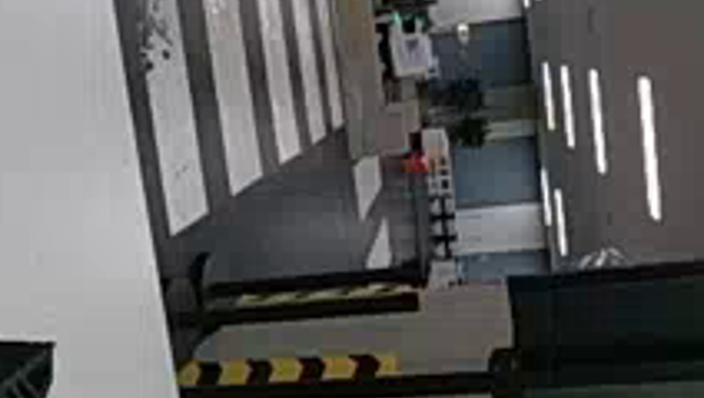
point 632,316 depth value ... 1.7 meters
point 134,197/point 247,369 closer to camera ... Point 134,197
true distance point 675,121 to point 373,140 ... 2.6 meters
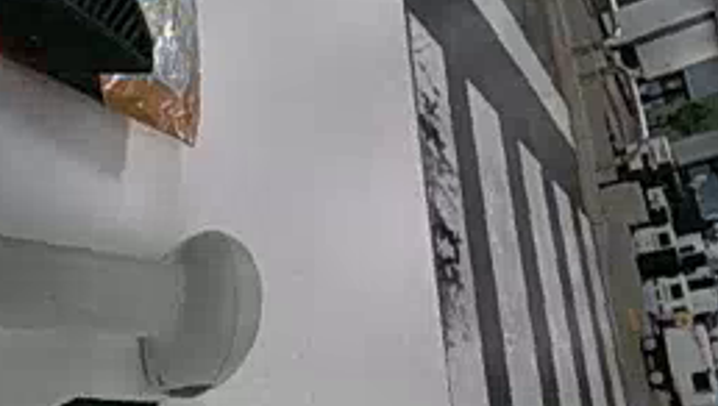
point 452,132 depth value ... 3.1 meters
point 594,304/point 84,159 closer to camera ... Point 84,159
true distance point 416,393 to point 594,304 ... 5.3 meters
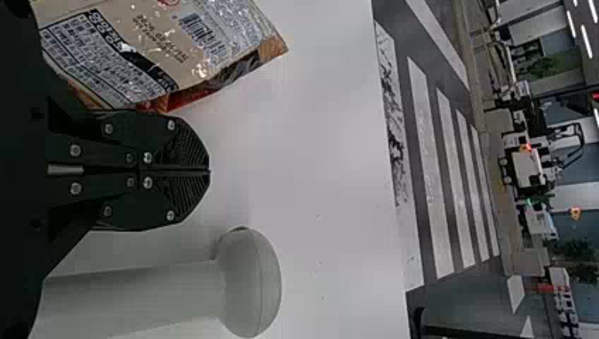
point 404,38 depth value ... 3.3 meters
point 216,302/point 279,324 closer to camera ... Point 216,302
true distance point 216,302 to point 387,177 ... 0.4 meters
